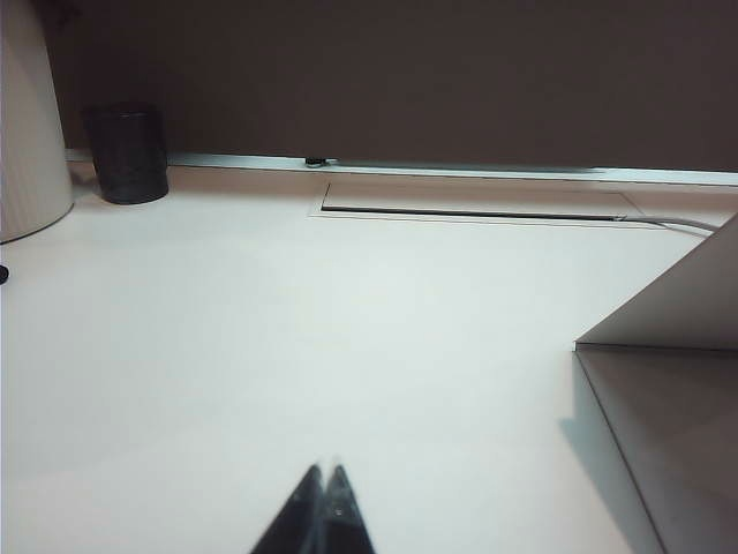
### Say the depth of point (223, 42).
60.8 cm

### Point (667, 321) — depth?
32.8 cm

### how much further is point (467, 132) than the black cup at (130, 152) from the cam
9.1 cm

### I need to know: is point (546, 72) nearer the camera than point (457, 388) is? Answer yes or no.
no

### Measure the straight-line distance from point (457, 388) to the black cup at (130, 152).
43.5 cm

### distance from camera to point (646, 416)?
31.4 cm

